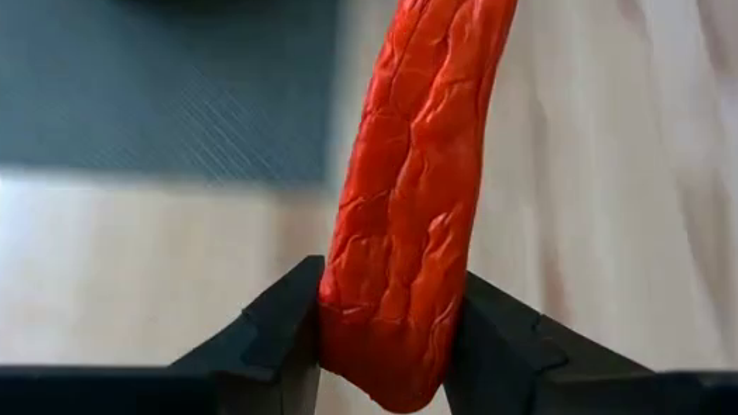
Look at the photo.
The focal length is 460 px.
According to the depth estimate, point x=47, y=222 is 30.2 cm from the camera.
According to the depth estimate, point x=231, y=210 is 30.6 cm from the camera.
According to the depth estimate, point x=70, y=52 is 33.8 cm from the camera.
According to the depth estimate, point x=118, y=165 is 31.3 cm from the camera.
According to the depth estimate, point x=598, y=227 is 30.3 cm from the camera.
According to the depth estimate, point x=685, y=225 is 30.4 cm from the camera.
